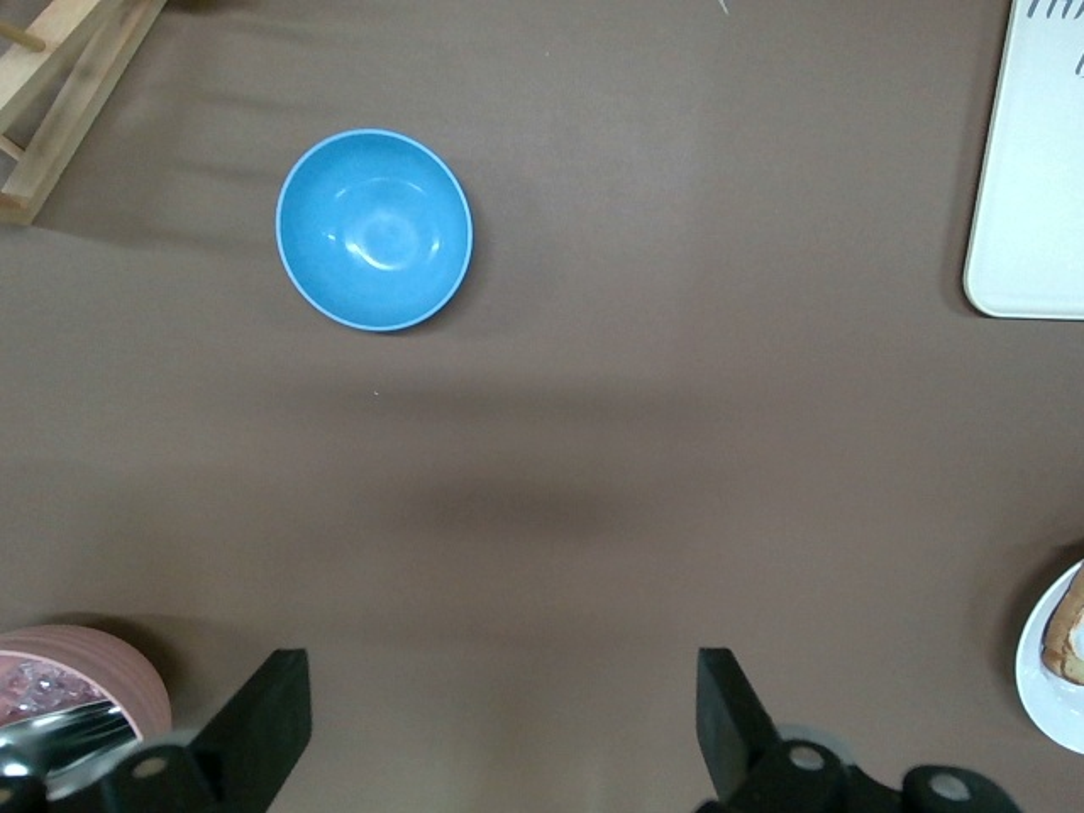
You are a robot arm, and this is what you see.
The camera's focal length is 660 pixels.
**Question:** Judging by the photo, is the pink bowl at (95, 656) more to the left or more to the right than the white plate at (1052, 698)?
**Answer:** Left

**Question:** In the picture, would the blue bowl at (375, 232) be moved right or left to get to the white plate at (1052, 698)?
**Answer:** Right

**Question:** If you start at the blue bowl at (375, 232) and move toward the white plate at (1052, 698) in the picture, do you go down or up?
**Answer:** Down

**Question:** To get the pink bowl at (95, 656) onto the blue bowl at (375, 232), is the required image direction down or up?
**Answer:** Up

